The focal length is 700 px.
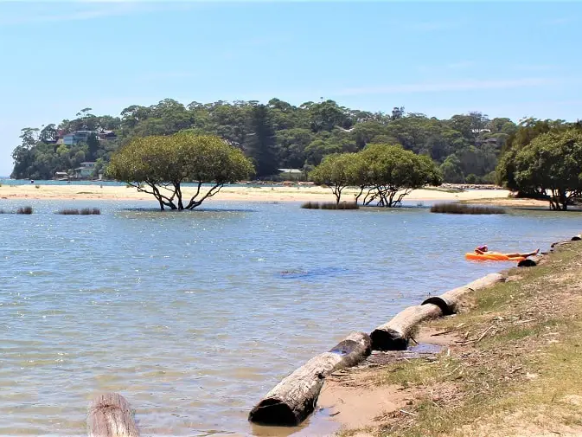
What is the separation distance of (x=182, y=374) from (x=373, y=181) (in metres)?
63.6

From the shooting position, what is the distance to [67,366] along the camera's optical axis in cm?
1098

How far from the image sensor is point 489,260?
2672 centimetres

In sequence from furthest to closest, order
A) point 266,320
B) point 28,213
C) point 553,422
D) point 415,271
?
point 28,213 > point 415,271 > point 266,320 > point 553,422

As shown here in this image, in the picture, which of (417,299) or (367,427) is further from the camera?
(417,299)

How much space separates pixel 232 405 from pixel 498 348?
3.82 meters

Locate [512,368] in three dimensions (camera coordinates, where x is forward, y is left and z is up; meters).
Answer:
(8.55, -2.71, -1.83)

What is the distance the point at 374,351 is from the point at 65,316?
7.37m

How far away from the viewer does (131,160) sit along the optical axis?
61530 millimetres

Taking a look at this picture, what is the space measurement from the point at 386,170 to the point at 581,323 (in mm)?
61482

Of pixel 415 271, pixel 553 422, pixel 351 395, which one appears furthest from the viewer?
pixel 415 271

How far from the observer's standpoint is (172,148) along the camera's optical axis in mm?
61804

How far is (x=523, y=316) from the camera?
12020 mm

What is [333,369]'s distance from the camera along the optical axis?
9.76 metres

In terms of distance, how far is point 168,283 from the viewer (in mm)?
20663

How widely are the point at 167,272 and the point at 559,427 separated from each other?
18.1 metres

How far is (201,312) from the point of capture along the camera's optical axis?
51.5 ft

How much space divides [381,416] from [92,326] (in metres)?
7.91

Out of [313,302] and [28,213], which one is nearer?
[313,302]

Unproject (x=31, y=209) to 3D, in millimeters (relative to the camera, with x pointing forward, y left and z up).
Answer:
(59661, 22269, 742)

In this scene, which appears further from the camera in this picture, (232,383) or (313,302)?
(313,302)

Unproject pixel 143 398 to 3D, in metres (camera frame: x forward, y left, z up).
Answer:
(9.38, 1.98, -2.42)

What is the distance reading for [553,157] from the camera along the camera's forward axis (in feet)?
216
